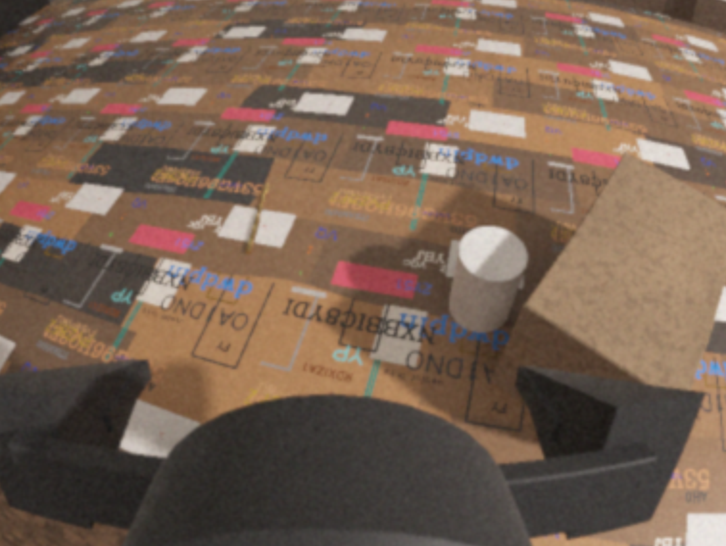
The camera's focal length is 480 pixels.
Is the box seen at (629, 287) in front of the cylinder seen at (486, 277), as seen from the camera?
yes

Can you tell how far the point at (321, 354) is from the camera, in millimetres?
I'd estimate 255 mm.

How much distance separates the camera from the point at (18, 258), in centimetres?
30.7 cm, roughly.

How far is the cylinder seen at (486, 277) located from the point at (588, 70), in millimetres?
Approximately 353 mm.

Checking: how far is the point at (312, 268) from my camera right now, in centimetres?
About 29.2 cm.

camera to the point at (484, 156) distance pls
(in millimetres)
The point at (484, 156) sits about 350 mm away.

